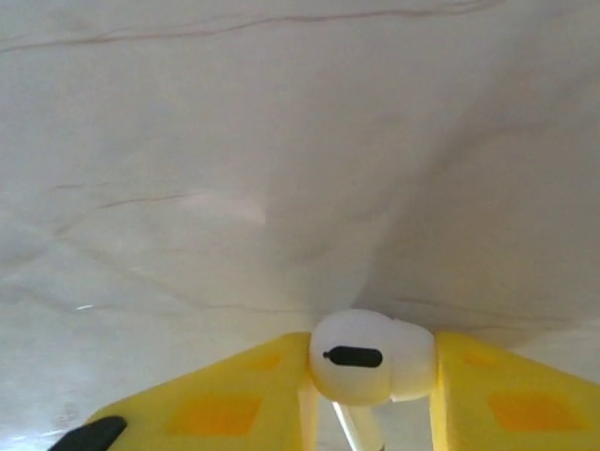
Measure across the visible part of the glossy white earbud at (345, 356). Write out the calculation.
Real span: about 1.9 cm
Opposite edges: (313, 331), (400, 400)
Apparent span = sqrt((400 - 313)^2 + (400 - 331)^2) = 111 px
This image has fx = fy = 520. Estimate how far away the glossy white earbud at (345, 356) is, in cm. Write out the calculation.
Distance = focal length * real span / apparent span = 520 * 1.9 / 111 = 8.9 cm
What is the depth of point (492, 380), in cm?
7.2
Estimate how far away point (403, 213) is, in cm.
8.3
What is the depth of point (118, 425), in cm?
6.2
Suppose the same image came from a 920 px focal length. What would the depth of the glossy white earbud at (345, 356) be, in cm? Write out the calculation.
Distance = focal length * real span / apparent span = 920 * 1.9 / 111 = 15.7 cm
